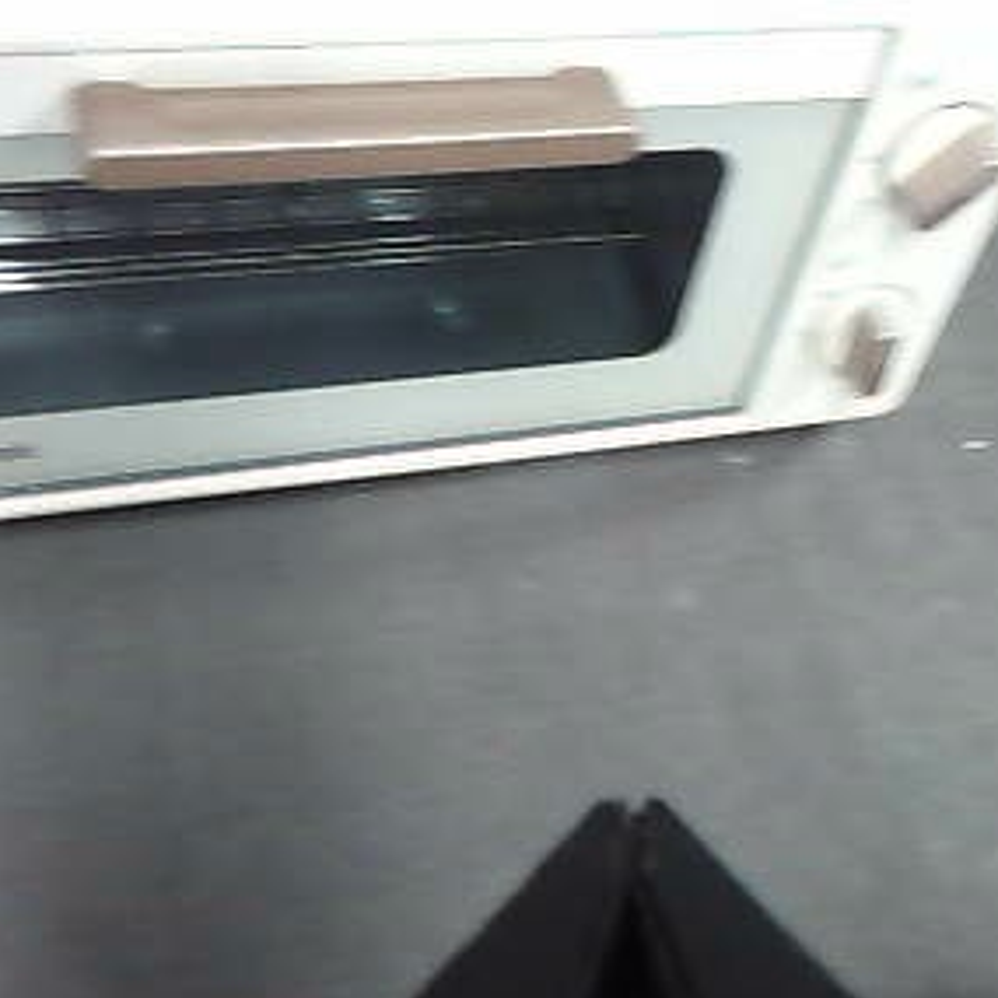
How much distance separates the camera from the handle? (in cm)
37.5 cm
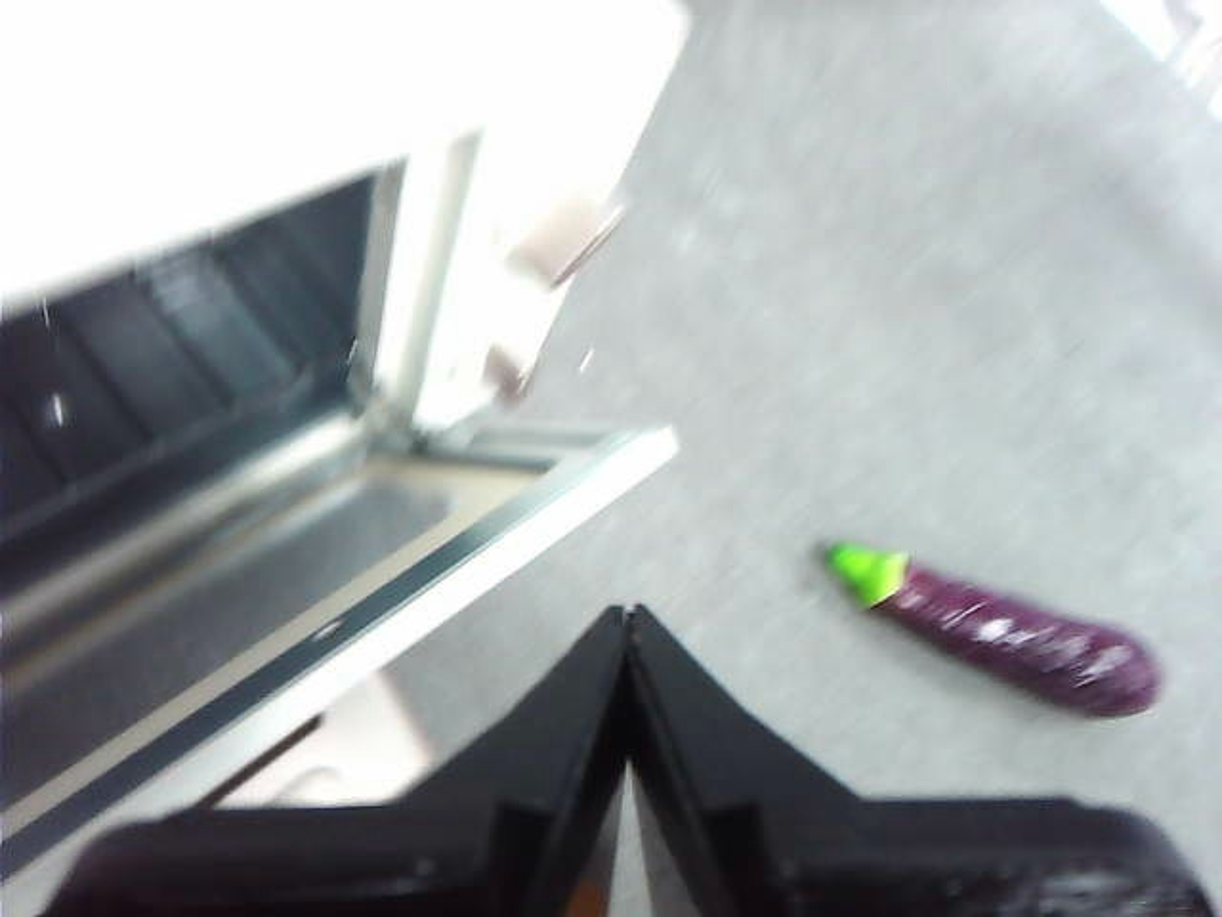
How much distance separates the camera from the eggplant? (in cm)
41.1 cm
